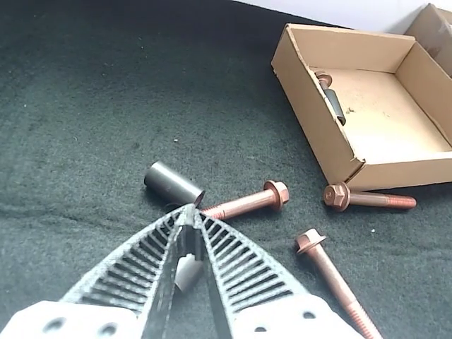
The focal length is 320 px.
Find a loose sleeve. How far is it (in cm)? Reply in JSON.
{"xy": [173, 185], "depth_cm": 17.9}
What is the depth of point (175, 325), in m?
0.147
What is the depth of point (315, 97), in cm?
23.9
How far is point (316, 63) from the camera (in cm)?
31.2
